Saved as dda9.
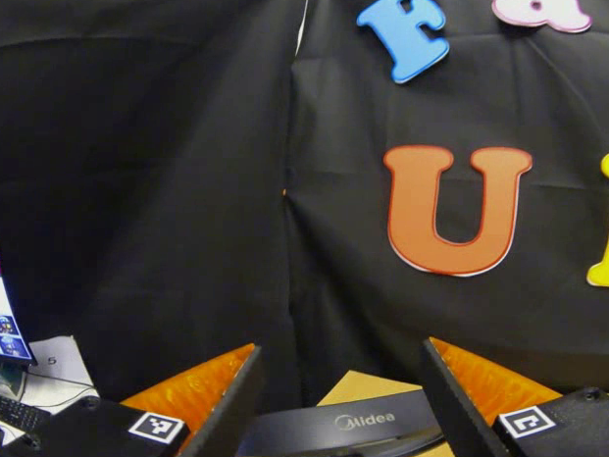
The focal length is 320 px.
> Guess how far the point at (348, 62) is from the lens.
~71.4 cm
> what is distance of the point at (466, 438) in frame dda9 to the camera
~7.0 cm
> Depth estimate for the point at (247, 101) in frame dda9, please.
~74.8 cm
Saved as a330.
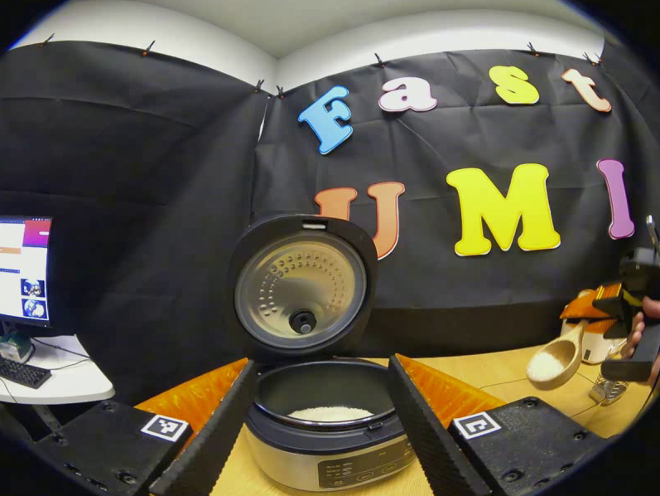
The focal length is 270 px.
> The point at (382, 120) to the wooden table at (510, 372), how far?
~99.6 cm
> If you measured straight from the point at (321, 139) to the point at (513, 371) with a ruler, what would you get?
~109.3 cm
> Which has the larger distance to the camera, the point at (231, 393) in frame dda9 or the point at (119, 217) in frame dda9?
the point at (119, 217) in frame dda9
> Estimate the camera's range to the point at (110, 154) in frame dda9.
~59.5 cm
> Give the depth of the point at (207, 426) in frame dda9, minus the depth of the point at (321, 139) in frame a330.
-88.9 cm
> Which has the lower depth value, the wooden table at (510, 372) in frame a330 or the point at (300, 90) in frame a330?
the wooden table at (510, 372) in frame a330
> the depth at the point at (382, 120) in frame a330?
~84.8 cm
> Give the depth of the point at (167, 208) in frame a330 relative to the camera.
~78.0 cm
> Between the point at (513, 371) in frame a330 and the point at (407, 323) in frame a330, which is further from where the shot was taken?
the point at (407, 323) in frame a330
